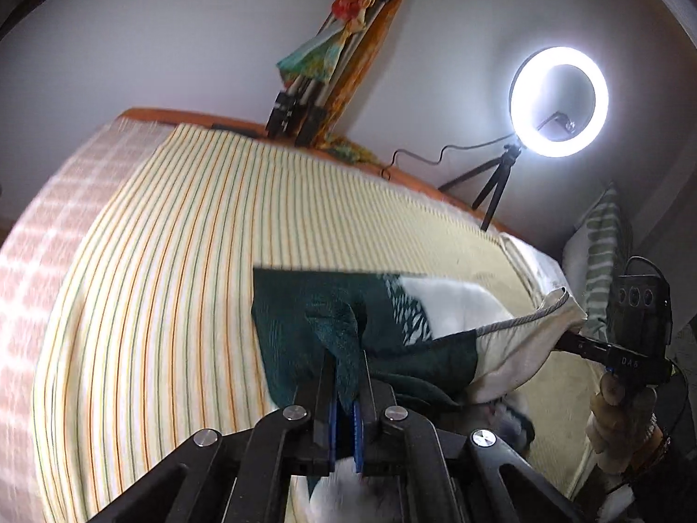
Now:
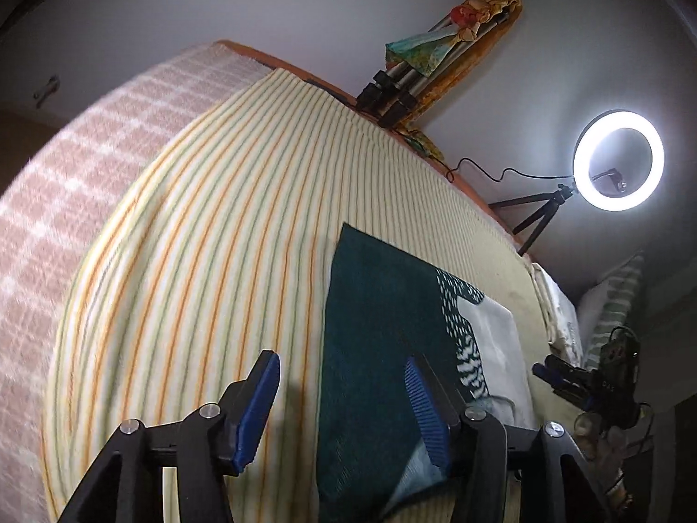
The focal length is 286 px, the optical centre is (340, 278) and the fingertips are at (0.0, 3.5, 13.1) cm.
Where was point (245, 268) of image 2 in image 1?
[162, 350]
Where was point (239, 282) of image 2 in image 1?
[159, 366]
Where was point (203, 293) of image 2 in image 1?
[131, 385]
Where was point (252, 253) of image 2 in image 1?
[166, 332]
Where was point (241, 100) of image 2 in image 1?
[143, 173]
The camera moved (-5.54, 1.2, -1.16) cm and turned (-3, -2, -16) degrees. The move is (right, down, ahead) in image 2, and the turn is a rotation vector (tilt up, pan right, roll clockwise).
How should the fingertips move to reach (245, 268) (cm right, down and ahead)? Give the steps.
Match in image 1: (162, 350)
Lens distortion: too large to triangulate
Estimated depth ≈ 16.6 cm
Right of the camera ≈ -5.7 cm
Down from the camera ≈ -0.6 cm
From the fingertips = (right, down, depth) − fingertips = (-5.7, -0.6, 16.6) − (0.0, 3.5, 13.1) = (-5.7, -4.1, 3.5) cm
Between the fingers? no
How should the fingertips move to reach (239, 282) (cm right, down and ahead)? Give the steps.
Match in image 1: (159, 366)
Lens distortion: too large to triangulate
Estimated depth ≈ 16.0 cm
Right of the camera ≈ -5.9 cm
Down from the camera ≈ 0.2 cm
From the fingertips = (right, down, depth) − fingertips = (-5.9, 0.2, 16.0) − (0.0, 3.5, 13.1) = (-5.9, -3.3, 2.9) cm
Between the fingers? no
